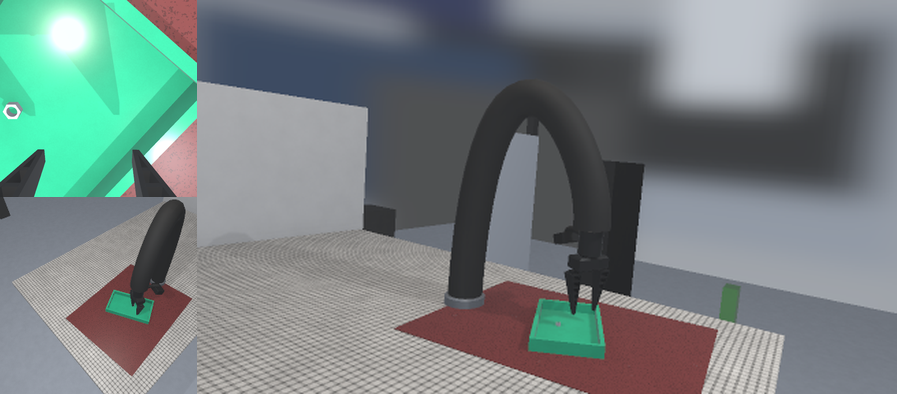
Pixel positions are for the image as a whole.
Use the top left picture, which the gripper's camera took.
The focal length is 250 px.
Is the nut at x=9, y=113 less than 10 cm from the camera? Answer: No.
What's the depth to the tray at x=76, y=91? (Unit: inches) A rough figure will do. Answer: 6
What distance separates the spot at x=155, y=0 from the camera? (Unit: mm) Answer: 145
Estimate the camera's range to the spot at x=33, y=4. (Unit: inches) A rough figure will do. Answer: 6
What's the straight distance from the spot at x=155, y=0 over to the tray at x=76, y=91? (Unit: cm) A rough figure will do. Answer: 7
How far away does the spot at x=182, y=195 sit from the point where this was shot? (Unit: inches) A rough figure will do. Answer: 7
